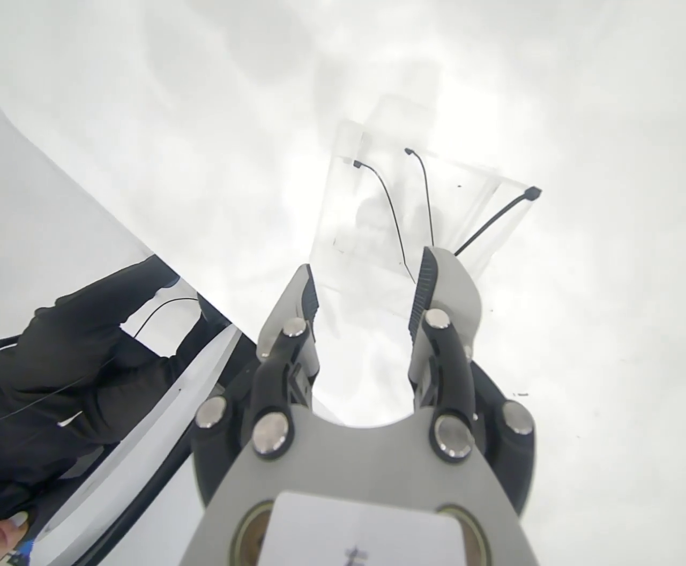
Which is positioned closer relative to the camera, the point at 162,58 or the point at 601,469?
the point at 162,58

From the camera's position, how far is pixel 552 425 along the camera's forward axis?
225 millimetres

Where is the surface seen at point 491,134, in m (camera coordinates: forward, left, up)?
(0.131, -0.070, 0.071)

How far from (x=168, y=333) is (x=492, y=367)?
178.0 centimetres

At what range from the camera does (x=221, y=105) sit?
155 mm

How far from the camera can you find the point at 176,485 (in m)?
0.25

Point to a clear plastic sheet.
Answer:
[375,123]

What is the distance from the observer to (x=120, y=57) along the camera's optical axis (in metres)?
0.15

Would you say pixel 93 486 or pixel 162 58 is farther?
pixel 93 486

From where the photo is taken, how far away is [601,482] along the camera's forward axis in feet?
0.81

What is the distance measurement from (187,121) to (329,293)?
161mm

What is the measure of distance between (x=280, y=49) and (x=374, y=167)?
0.08 m

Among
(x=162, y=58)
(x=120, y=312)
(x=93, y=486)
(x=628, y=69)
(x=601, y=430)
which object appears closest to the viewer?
(x=628, y=69)

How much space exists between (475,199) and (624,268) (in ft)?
0.33

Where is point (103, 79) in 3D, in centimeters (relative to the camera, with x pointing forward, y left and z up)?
(16.3, 17.9, 12.7)

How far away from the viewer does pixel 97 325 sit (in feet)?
2.24

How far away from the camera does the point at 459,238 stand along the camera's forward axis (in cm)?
16.2

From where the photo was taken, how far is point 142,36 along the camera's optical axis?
145 mm
